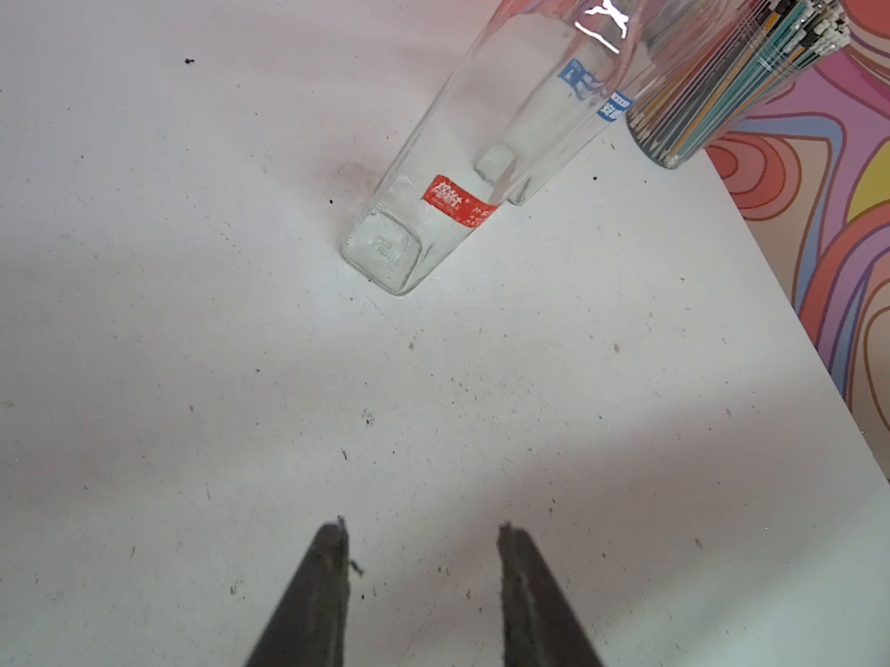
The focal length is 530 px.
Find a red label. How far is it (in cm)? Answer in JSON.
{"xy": [448, 197], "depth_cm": 26.3}
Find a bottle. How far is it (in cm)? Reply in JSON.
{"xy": [538, 74], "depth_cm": 21.1}
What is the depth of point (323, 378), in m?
0.292
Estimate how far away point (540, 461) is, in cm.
33.7
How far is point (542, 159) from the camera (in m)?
0.238
